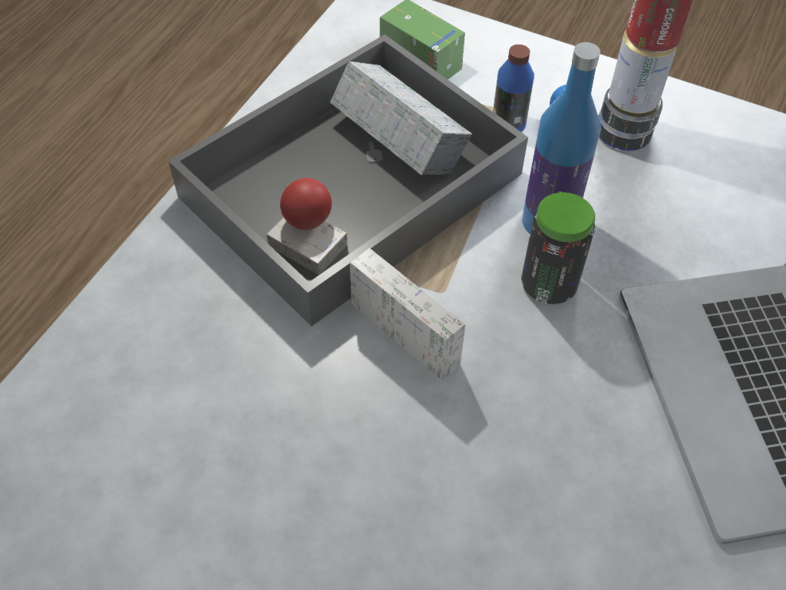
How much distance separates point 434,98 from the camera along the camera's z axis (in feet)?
4.584

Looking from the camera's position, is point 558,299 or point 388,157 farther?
point 388,157

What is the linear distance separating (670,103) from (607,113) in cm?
15.9

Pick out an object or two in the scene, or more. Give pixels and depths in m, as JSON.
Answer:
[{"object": "jar", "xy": [558, 247], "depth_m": 1.119}, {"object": "bottle", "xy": [566, 137], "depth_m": 1.127}]

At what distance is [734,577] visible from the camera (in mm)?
1009

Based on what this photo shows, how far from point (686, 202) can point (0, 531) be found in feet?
3.257

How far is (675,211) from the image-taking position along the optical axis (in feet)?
4.319

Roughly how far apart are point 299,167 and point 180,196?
177 mm

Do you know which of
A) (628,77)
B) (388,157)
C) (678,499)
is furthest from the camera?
(388,157)

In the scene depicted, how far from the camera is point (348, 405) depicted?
1.129 meters

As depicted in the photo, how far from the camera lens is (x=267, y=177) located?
4.407 feet

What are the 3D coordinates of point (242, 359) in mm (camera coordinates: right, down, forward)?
(-190, 82, 1166)

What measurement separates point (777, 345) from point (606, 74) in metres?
0.542

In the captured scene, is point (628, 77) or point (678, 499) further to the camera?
point (628, 77)

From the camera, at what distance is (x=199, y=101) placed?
243.6 centimetres

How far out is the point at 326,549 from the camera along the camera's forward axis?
3.356ft

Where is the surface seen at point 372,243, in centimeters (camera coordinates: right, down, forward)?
(-2.6, -6.6, 118.2)

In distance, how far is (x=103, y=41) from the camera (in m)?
2.575
